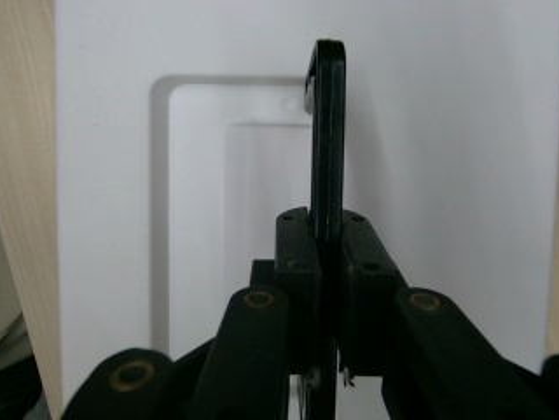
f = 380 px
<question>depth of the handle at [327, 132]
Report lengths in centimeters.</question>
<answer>8.8 cm</answer>
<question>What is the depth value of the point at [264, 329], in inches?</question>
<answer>2.5 in</answer>
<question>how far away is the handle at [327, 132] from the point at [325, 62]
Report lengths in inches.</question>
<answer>0.6 in</answer>
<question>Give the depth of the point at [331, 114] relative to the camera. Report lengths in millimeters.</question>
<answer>87 mm</answer>
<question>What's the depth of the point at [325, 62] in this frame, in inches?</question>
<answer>3.4 in</answer>
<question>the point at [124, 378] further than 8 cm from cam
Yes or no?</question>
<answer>no</answer>
